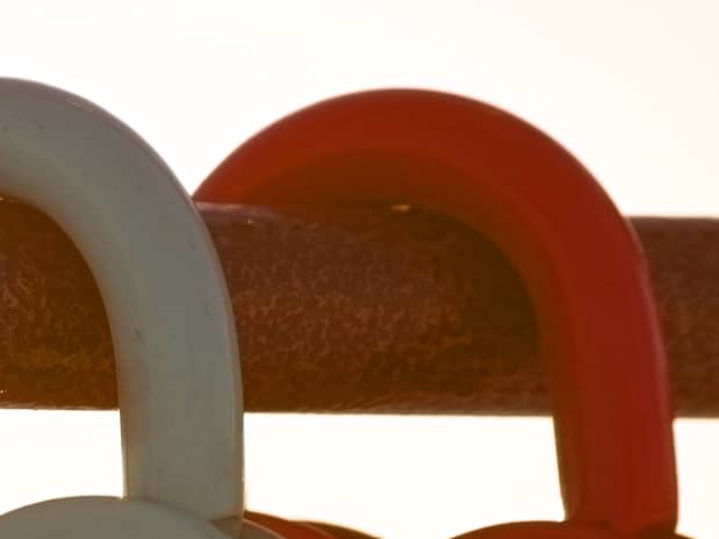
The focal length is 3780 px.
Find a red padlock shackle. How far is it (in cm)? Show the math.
Location: (534, 242)
Opposite edges: (340, 96), (675, 524)
Size in pixels = √((675 − 340)² + (524 − 96)²) = 544 px
True size ≈ 5.7 cm
Depth = focal length × true size / size in pixels = 3780 × 5.7 / 544 = 39.6 cm
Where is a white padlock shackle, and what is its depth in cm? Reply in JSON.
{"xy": [110, 242], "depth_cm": 35.6}
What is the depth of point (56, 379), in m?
0.369
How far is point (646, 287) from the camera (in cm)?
39.7
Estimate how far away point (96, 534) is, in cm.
34.4
